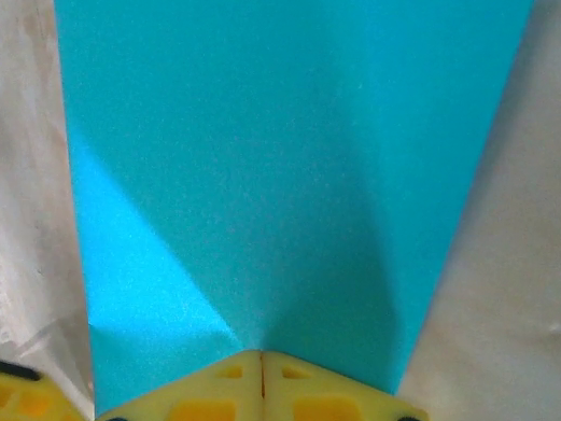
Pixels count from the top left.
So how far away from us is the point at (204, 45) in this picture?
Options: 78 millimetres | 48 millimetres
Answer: 78 millimetres
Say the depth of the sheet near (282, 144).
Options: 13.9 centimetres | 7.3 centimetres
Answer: 7.3 centimetres
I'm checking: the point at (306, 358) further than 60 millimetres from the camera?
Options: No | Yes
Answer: Yes
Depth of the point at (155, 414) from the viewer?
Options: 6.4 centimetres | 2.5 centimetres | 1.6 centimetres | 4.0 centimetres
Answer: 6.4 centimetres
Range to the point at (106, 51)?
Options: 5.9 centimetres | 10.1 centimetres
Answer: 10.1 centimetres
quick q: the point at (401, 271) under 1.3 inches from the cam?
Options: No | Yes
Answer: No
